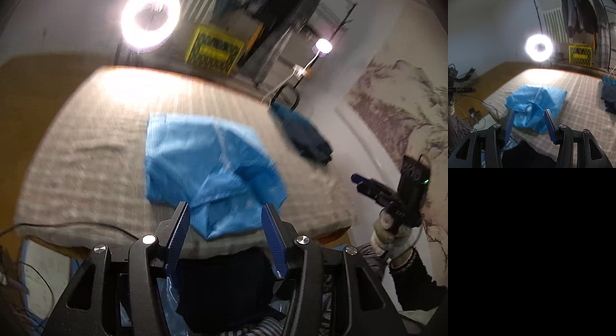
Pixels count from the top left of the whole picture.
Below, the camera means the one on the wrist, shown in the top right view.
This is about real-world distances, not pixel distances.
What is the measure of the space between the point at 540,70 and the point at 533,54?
0.224 meters

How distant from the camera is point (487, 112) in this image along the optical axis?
0.965m

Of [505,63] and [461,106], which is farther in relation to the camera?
[505,63]

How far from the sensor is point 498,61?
258.3 cm

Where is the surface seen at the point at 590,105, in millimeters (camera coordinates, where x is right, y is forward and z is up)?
(327, 360, -115)

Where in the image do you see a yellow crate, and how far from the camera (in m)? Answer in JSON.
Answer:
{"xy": [580, 55], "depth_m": 0.948}

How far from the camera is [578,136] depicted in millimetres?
64

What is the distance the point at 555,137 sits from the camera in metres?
0.070

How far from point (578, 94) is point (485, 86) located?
5.779 feet

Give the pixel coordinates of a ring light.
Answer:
[539,46]

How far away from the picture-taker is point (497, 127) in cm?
7.4

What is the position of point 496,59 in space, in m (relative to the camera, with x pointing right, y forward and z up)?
(-1.181, 2.524, 0.862)

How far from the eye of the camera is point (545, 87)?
49.5 cm

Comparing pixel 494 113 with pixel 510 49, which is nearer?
pixel 494 113

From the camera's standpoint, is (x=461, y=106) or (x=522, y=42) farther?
(x=522, y=42)

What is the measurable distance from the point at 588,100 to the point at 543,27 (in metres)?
1.270

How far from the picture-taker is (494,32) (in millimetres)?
2131

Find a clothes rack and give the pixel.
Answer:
(587, 17)

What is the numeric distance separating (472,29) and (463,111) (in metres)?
2.319

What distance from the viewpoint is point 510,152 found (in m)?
0.406
